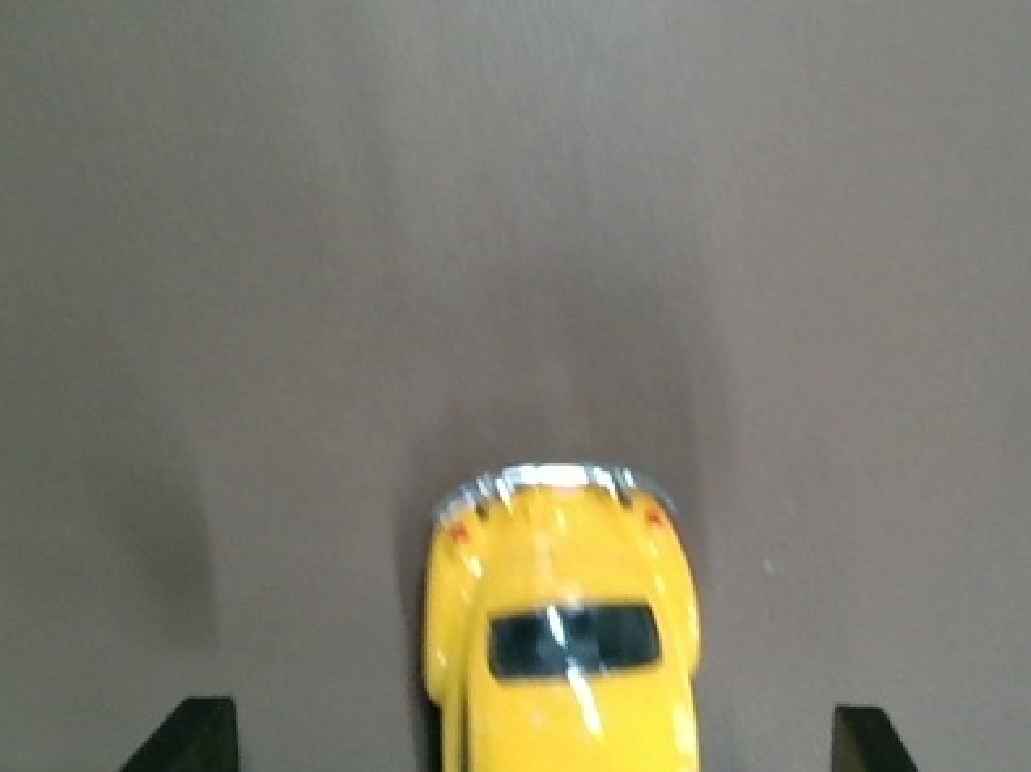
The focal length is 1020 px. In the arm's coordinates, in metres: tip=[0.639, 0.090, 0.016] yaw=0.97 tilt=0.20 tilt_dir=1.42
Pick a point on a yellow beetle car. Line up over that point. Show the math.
Yellow beetle car: at (561, 603)
Going straight down, the gripper lands at: (544, 728)
Offset right in the image ≈ 0.002 m
Offset up in the image ≈ 0.024 m
Image right, in the arm's axes = (cos(yaw), sin(yaw)) = (cos(0.97), sin(0.97)) = (0.565, 0.825)
Image up, in the arm's axes = (-sin(yaw), cos(yaw)) = (-0.825, 0.565)
Move = offset right × image right + offset up × image up = 0.002 × (0.565, 0.825) + 0.024 × (-0.825, 0.565) = (-0.019, 0.015) m
New position = tip + move = (0.639, 0.090) + (-0.019, 0.015) = (0.620, 0.105) m
Length of the move = √((-0.019)² + 0.015²) = 0.024 m
Lined up already (within 0.02 m)? 0.024 ≥ 0.02, so no
